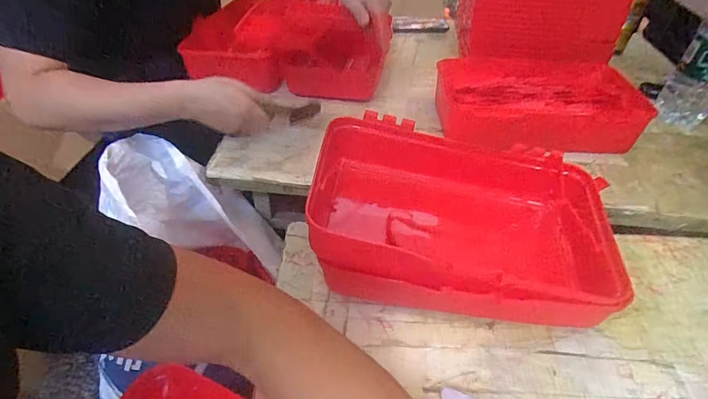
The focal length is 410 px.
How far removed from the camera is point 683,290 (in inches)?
21.31

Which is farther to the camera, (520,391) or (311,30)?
(311,30)

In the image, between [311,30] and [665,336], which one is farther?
[311,30]

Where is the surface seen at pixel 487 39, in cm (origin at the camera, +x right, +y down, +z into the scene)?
(33.6, -40.3, 102.4)

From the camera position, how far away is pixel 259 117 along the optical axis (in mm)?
711

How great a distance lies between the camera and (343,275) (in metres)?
0.46

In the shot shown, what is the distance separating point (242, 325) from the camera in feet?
0.95

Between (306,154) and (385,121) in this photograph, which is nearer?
(385,121)

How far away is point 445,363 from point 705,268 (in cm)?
41.8

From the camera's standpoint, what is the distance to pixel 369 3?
2.462 feet

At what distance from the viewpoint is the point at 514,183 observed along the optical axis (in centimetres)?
56.2

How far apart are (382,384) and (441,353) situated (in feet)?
0.67

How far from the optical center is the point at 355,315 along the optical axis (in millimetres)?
499

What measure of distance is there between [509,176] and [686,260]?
287 millimetres

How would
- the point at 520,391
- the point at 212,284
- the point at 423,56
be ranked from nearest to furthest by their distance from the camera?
the point at 212,284, the point at 520,391, the point at 423,56

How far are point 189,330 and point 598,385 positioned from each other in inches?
16.87

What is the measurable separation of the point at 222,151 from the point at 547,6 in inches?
30.75

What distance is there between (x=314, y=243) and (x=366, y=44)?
492 millimetres

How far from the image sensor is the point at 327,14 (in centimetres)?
75.2

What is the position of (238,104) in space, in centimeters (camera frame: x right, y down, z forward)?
(-19.6, -16.1, 69.1)

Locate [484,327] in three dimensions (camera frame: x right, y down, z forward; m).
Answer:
(0.156, 0.153, 0.489)

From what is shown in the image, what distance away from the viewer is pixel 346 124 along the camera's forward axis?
53.9cm

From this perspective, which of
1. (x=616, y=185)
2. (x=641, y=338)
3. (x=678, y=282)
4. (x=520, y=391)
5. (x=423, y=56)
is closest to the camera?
(x=520, y=391)
